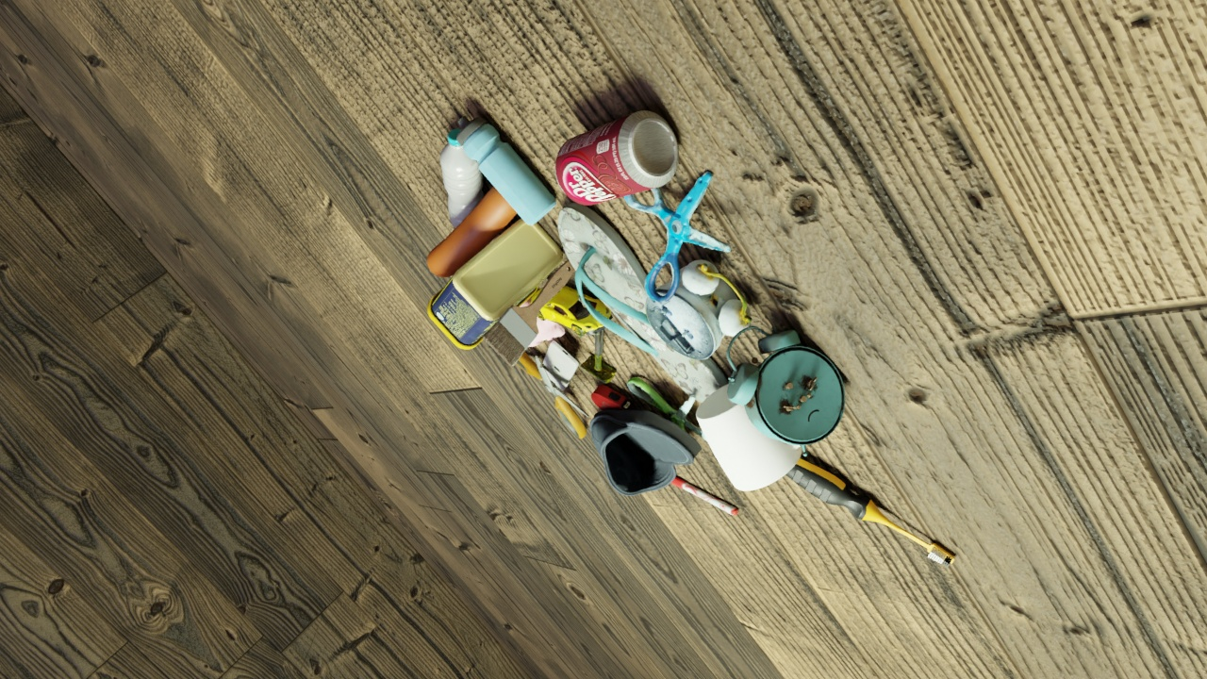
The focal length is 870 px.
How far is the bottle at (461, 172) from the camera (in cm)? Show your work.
Opposite edges: (453, 129), (467, 215)
True size parallel to the image plane ≈ 9.8 cm
Size in pixels = √((467 - 453)² + (215 - 129)²) = 87 px
Distance from the camera = focal length · true size / size in pixels = 870 · 9.8 / 87 = 98.0 cm
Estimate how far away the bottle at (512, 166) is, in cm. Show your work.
Opposite edges: (466, 125), (545, 216)
True size parallel to the image plane ≈ 12.5 cm
Size in pixels = √((545 - 466)² + (216 - 125)²) = 121 px
Distance from the camera = focal length · true size / size in pixels = 870 · 12.5 / 121 = 89.9 cm
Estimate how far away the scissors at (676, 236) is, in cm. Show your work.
Opposite edges: (631, 195), (658, 301)
True size parallel to the image plane ≈ 9.8 cm
Size in pixels = √((658 - 631)² + (301 - 195)²) = 109 px
Distance from the camera = focal length · true size / size in pixels = 870 · 9.8 / 109 = 78.2 cm
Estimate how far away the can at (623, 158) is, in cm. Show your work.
Opposite edges: (555, 174), (677, 141)
True size parallel to the image plane ≈ 10.9 cm
Size in pixels = √((677 - 555)² + (174 - 141)²) = 126 px
Distance from the camera = focal length · true size / size in pixels = 870 · 10.9 / 126 = 75.3 cm
